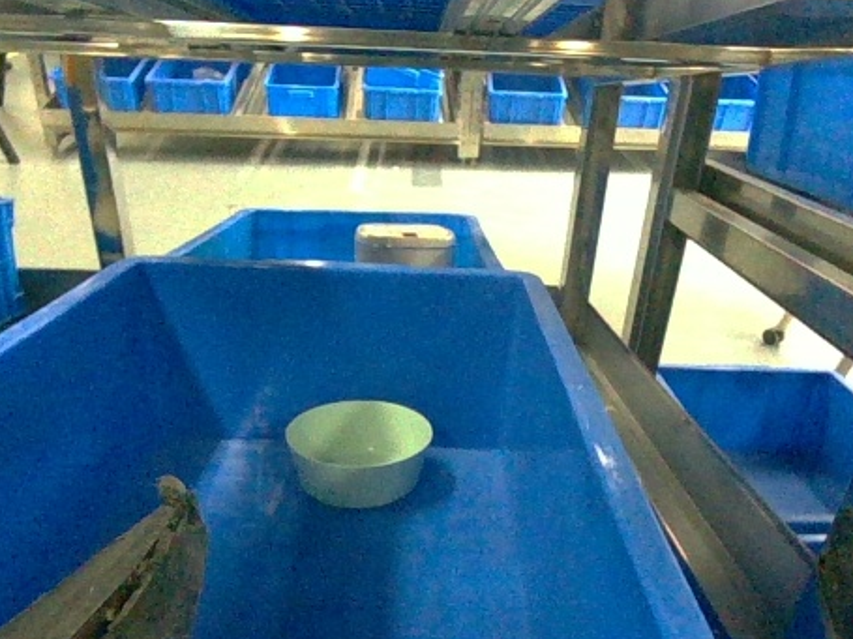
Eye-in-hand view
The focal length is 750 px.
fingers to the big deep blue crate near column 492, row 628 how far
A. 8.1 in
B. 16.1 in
B.
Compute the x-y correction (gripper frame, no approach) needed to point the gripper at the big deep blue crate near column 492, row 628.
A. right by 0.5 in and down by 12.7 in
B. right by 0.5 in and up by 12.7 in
A.
